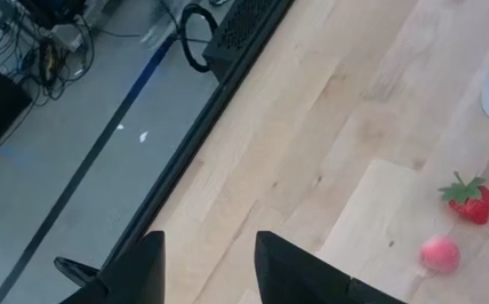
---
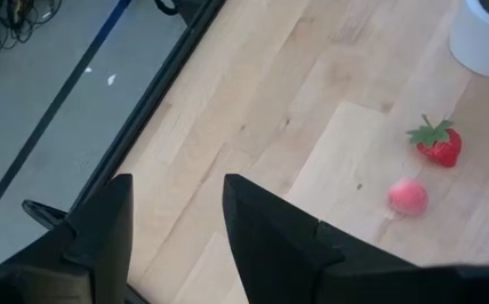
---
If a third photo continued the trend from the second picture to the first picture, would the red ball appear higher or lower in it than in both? Lower
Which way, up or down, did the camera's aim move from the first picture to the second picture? Down
